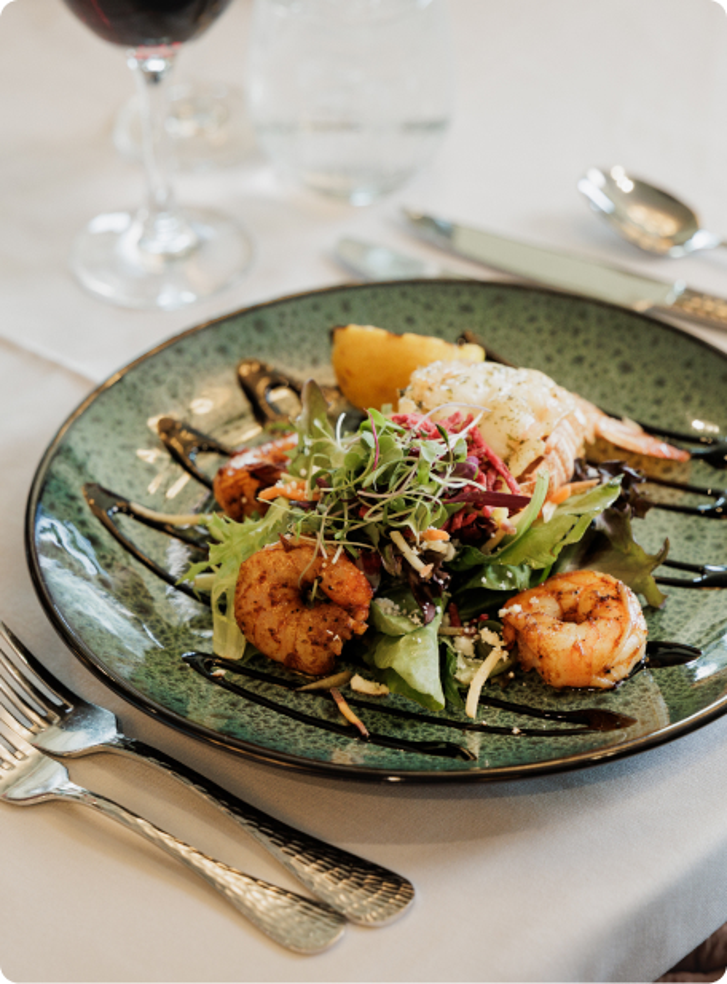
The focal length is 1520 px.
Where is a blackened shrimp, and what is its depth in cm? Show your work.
Location: (577, 630)
Opposite edges: (503, 621), (644, 637)
Span in pixels = sqrt((644 - 503)^2 + (637 - 621)^2) = 142 px
Real span: about 4.8 cm
Distance = focal length * real span / span in pixels = 1520 * 4.8 / 142 = 51.4 cm
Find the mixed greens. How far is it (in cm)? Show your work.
Location: (424, 539)
Opposite edges: (209, 530), (664, 554)
Span in pixels = sqrt((664 - 209)^2 + (554 - 530)^2) = 456 px
Real span: about 16.3 cm
Distance = focal length * real span / span in pixels = 1520 * 16.3 / 456 = 54.3 cm
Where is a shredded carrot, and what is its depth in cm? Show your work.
Location: (289, 493)
Opposite edges: (260, 492), (319, 493)
Span in pixels = sqrt((319 - 260)^2 + (493 - 492)^2) = 59 px
Real span: about 2.2 cm
Distance = focal length * real span / span in pixels = 1520 * 2.2 / 59 = 56.7 cm
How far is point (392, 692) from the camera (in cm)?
51.2
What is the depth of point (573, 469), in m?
0.589
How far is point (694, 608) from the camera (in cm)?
54.2
